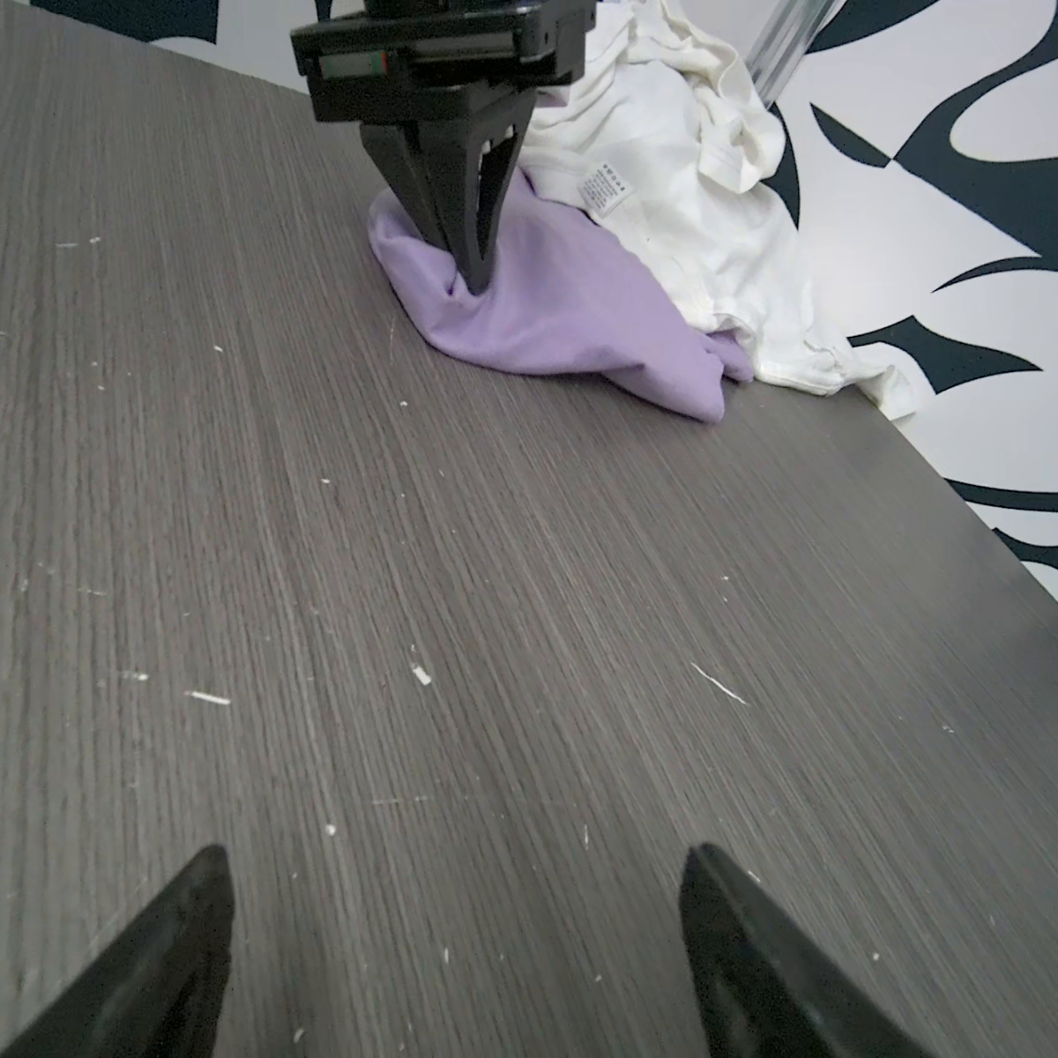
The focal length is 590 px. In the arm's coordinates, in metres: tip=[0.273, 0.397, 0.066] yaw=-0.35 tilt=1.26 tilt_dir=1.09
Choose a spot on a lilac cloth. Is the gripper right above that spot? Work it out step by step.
Lilac cloth: pixel (575, 310)
Going straight down, the gripper lands at: (369, 948)
Gap right in the image ≈ 0.069 m
Gap up in the image ≈ 0.251 m
Image right, in the arm's axes = (cos(yaw), sin(yaw)) = (cos(-0.35), sin(-0.35)) = (0.939, -0.343)
Image up, in the arm's axes = (-sin(yaw), cos(yaw)) = (0.343, 0.939)
Move = gap right × image right + gap up × image up = 0.069 × (0.939, -0.343) + 0.251 × (0.343, 0.939) = (0.151, 0.212) m
New position = tip + move = (0.273, 0.397) + (0.151, 0.212) = (0.424, 0.609) m
Length of the move = √(0.151² + 0.212²) = 0.260 m
Lined up (within 0.02 m)? 0.260 ≥ 0.02, so no
